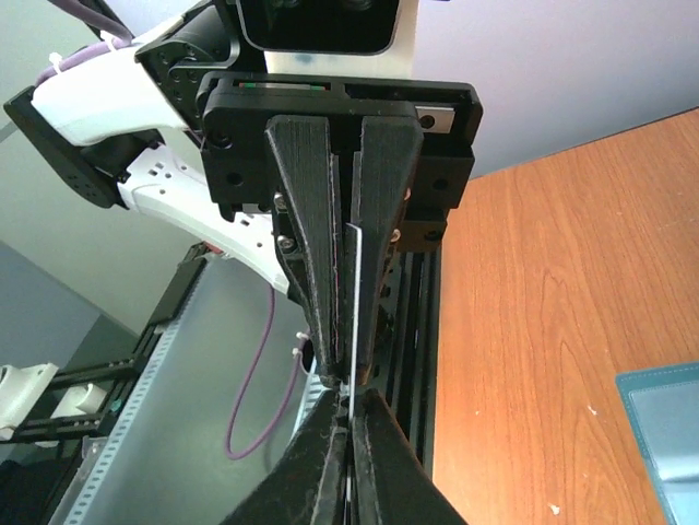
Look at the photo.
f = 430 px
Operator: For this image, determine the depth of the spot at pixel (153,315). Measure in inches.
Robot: 32.8
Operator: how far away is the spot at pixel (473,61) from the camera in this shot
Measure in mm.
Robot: 559
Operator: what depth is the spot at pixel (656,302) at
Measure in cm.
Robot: 36.8
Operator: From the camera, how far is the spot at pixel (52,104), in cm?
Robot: 34.6
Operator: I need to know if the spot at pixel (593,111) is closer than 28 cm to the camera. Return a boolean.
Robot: false
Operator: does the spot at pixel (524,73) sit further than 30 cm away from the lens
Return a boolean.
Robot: true
